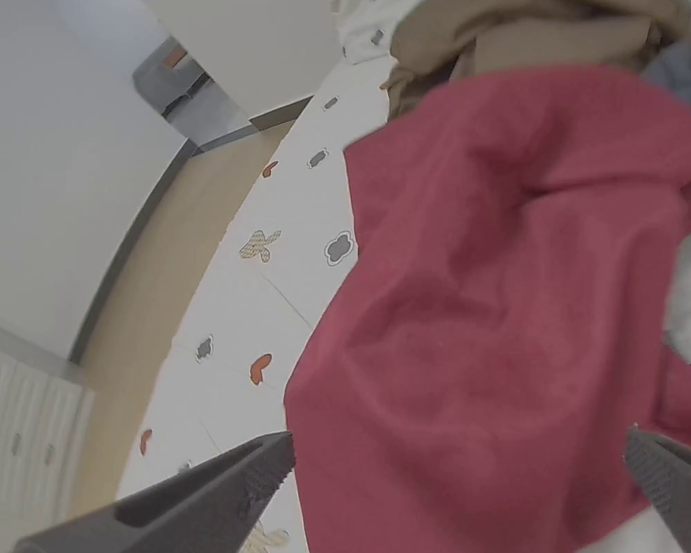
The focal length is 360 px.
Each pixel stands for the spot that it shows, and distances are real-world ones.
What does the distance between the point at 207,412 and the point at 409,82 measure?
478 mm

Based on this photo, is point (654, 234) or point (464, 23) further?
point (464, 23)

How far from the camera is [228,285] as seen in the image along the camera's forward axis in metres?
0.592

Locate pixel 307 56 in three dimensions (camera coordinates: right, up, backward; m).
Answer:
(-0.196, 0.881, -1.349)

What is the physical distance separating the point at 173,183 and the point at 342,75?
88.88 inches

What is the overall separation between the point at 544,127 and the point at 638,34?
0.211m

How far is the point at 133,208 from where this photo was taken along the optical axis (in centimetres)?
244.8

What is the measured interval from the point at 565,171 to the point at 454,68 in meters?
0.220

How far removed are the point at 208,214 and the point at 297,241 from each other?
156.6 cm

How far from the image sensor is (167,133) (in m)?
2.561

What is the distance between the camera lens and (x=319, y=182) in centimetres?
58.8

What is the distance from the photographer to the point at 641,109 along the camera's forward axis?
12.6 centimetres

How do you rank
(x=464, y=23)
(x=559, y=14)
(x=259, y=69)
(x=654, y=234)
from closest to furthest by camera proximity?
(x=654, y=234), (x=559, y=14), (x=464, y=23), (x=259, y=69)

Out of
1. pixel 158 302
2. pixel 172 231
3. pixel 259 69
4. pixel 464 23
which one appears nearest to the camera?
pixel 464 23

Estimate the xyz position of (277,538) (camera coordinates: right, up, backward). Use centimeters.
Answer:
(-8.3, -25.9, -32.4)

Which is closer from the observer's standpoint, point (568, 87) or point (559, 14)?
point (568, 87)

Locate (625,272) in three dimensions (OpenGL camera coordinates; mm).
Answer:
(105, 1, -109)

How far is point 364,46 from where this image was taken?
0.756 metres

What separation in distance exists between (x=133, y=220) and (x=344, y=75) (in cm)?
223.7

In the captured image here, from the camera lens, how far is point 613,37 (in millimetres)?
203

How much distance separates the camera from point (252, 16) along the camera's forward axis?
1.265 metres

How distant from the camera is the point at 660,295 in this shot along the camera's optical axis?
11.1 cm
